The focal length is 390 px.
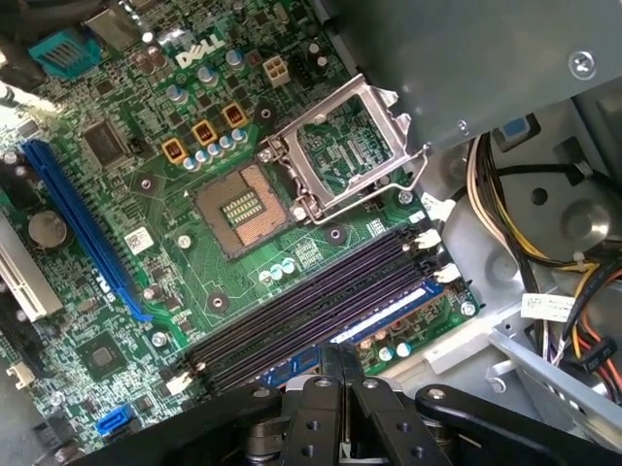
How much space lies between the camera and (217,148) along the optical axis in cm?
19.9

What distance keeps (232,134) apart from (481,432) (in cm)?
16.8

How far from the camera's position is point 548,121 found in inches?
8.66

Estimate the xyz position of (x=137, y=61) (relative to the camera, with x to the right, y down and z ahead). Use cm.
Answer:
(-8.8, -8.9, 19.2)

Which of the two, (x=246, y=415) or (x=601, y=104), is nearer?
(x=246, y=415)

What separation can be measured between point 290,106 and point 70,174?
0.409 feet

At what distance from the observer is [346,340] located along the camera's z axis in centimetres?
18.6

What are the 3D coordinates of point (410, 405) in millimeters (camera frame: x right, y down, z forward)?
(28, 47, 107)

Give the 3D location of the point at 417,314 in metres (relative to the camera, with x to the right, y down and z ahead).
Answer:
(0.059, 0.043, 0.216)

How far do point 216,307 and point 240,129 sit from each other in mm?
97

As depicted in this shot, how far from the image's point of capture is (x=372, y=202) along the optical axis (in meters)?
0.206

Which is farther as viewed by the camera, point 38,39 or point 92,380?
point 92,380

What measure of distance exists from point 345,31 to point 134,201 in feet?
0.478

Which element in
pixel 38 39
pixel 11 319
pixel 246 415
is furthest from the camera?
pixel 11 319

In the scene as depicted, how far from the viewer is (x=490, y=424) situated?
0.092 m

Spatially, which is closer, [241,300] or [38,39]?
[38,39]

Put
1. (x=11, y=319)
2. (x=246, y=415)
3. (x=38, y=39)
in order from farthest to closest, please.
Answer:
(x=11, y=319) → (x=38, y=39) → (x=246, y=415)

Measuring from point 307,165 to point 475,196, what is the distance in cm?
9.3

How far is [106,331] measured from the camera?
21.3 cm

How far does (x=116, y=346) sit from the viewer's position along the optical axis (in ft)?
0.700

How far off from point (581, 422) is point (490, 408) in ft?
0.372

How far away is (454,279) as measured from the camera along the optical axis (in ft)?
0.644

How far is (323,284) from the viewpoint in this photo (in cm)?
20.8
